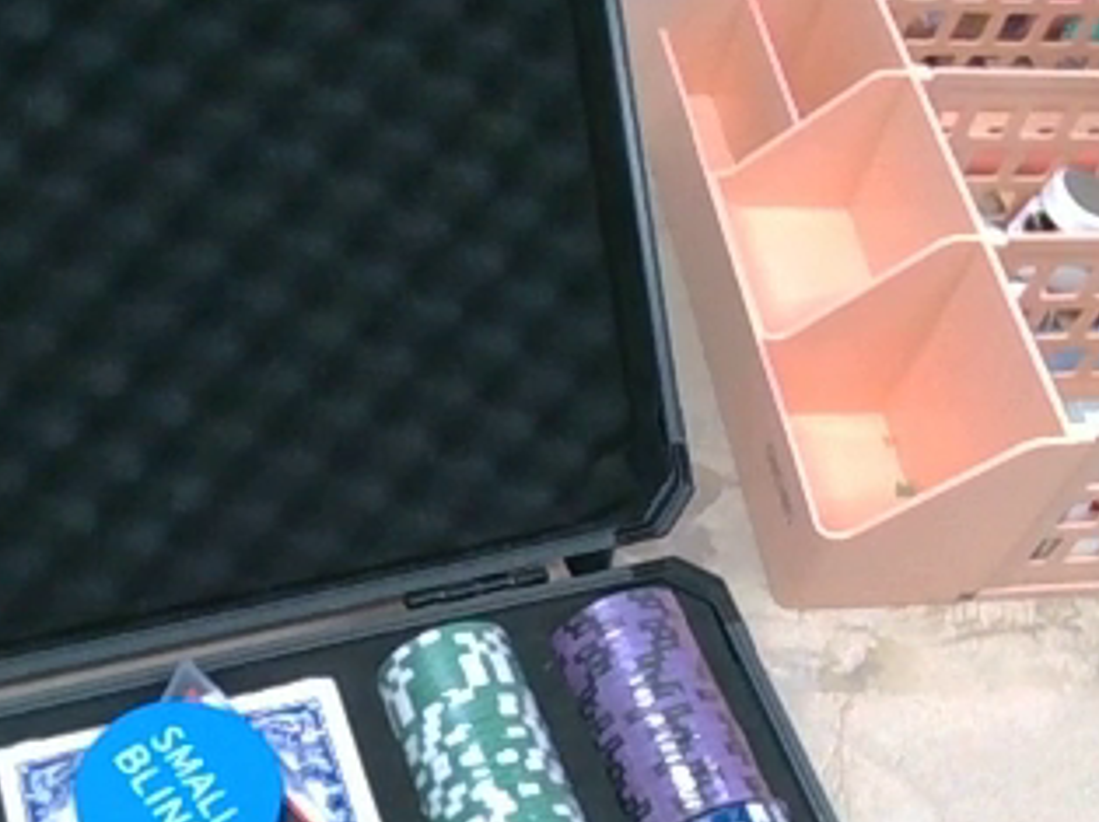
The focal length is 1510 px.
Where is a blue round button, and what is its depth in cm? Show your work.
Pixel: (180, 788)
Opposite edges: (75, 795), (281, 795)
Size in pixels = 281 - 75 = 206 px
Actual size ~ 4.9 cm
Depth = focal length * actual size / size in pixels = 1510 * 4.9 / 206 = 35.9 cm
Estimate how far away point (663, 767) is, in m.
0.391
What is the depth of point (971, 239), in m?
0.477
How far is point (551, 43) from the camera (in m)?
0.435
